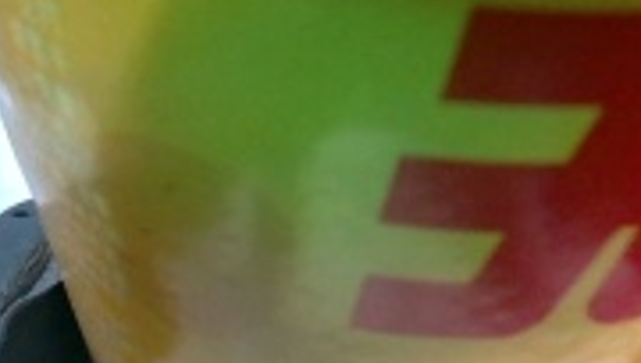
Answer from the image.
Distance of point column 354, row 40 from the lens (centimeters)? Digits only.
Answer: 3.7
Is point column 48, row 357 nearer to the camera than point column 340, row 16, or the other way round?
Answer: point column 340, row 16
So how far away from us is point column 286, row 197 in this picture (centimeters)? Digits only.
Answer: 4.4
